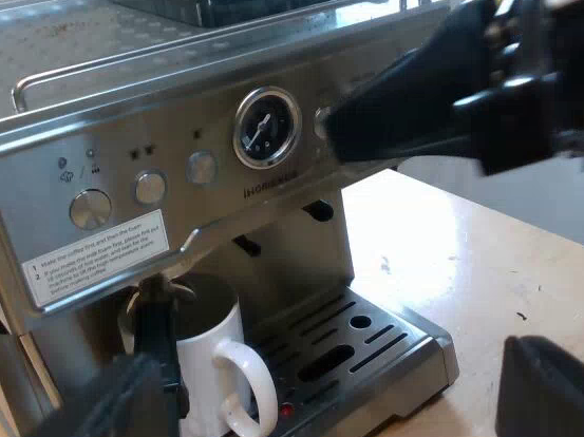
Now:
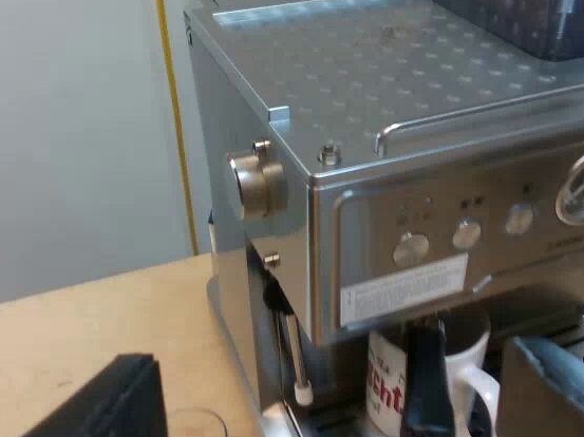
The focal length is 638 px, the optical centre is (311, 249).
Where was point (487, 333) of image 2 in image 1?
[236, 305]
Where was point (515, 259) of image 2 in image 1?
[215, 210]
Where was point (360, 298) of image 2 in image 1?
[50, 271]
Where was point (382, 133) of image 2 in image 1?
[16, 87]
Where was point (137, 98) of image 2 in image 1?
out of view
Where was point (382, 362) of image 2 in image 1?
hidden
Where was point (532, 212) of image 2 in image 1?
[213, 159]
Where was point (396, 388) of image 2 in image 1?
hidden
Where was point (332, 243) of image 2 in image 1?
out of view
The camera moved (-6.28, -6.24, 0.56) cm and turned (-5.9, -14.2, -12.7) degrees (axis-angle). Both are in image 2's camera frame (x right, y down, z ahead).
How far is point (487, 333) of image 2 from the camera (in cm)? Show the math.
In image 1: (236, 305)
Lens distortion: small
Corrected for the turn = (236, 305) rotated by (5.9, 14.2, 12.7) degrees = (391, 239)
Disparity in x = 391 - 487 = -96 px
Pixels from centre = 391 - 311 = 80 px
Depth = (focal length × move right - pixels from centre × move ahead) / disparity = (638 × (-6.28) - 80 × 0.56) / (-96) = (-4006.64 - 44.8) / (-96) = -4051.44 / (-96) = 42.2 cm
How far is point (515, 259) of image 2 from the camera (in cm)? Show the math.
In image 1: (215, 210)
Lens distortion: small
Corrected for the turn = (215, 210) rotated by (5.9, 14.2, 12.7) degrees = (391, 141)
Disparity in x = 391 - 515 = -124 px
Pixels from centre = 391 - 311 = 80 px
Depth = (focal length × move right - pixels from centre × move ahead) / disparity = (638 × (-6.28) - 80 × 0.56) / (-124) = (-4006.64 - 44.8) / (-124) = -4051.44 / (-124) = 32.7 cm
